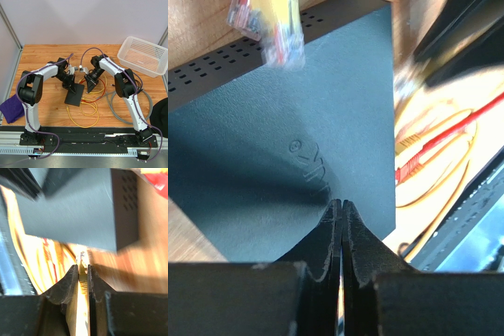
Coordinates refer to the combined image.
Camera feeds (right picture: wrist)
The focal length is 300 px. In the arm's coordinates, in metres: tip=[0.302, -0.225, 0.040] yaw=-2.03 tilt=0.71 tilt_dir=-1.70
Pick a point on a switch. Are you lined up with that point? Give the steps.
Switch: at (272, 140)
Spot straight below the gripper: (306, 176)
Error right in the image ≈ -0.028 m
Error up in the image ≈ 0.048 m
Image right, in the arm's axes = (cos(yaw), sin(yaw)) = (cos(-2.03), sin(-2.03)) = (-0.443, -0.896)
Image up, in the arm's axes = (-sin(yaw), cos(yaw)) = (0.896, -0.443)
Move = error right * image right + error up * image up = -0.028 * (-0.443, -0.896) + 0.048 * (0.896, -0.443) = (0.055, 0.004) m
New position = tip + move = (0.302, -0.225) + (0.055, 0.004) = (0.357, -0.221) m
Length of the move = sqrt(0.055^2 + 0.004^2) = 0.055 m
Lined up (within 0.02 m)? 0.055 >= 0.02, so no
